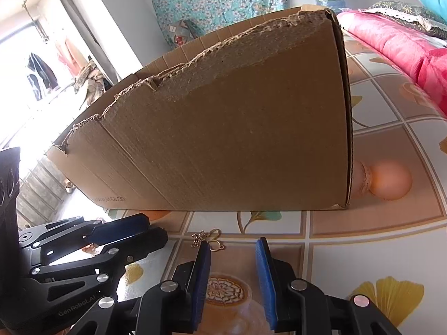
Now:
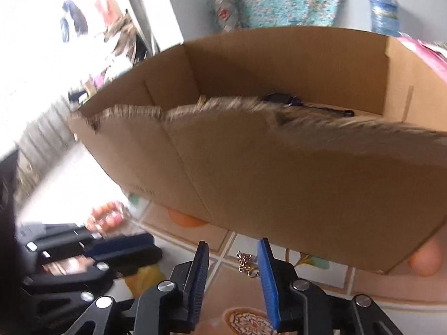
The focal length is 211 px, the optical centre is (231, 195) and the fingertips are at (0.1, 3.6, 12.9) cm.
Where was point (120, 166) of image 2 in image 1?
[94, 182]
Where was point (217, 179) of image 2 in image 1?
[151, 156]
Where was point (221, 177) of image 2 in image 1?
[152, 153]
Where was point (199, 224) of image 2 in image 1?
[164, 214]
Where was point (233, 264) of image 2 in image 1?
[191, 237]
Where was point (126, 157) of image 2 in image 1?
[93, 168]
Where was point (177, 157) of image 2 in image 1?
[121, 149]
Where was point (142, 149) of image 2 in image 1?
[98, 153]
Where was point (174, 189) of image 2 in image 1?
[133, 185]
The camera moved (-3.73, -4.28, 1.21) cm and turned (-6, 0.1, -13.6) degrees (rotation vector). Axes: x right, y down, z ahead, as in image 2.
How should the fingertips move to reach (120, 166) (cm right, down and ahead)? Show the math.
Same point in image 1: (94, 182)
Lens distortion: too large to triangulate
Depth by eye ≈ 17.9 cm
Right of the camera ≈ -10.6 cm
Down from the camera ≈ -2.7 cm
From the fingertips = (right, down, depth) - fingertips = (-10.6, -2.7, 17.9) - (0.1, 3.6, 12.9) = (-10.7, -6.3, 5.0) cm
Between the fingers? no
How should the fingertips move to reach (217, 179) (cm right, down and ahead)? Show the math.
Same point in image 1: (151, 156)
Lens distortion: small
Without the rotation = (151, 156) rotated by (6, -0.1, 13.6) degrees = (163, 114)
Shift in y = 114 - 179 = -65 px
Pixels from centre = 114 - 195 = -81 px
Depth = (focal length × move down - pixels from centre × move ahead) / shift = (211 × (-4.28) - (-81) × 1.21) / (-65) = (-903.08 - (-98.01)) / (-65) = -805.07 / (-65) = 12.4 cm
Right of the camera = (x - centre x) × depth / focal length = (217 - 231) × 12.4 / 211 = -0.8 cm
Down from the camera = (y - centre y) × depth / focal length = (179 - 195) × 12.4 / 211 = -0.9 cm
From the fingertips = (right, down, depth) - fingertips = (-0.8, -0.9, 12.4) - (0.1, 3.6, 12.9) = (-0.9, -4.5, -0.5) cm
Between the fingers? no
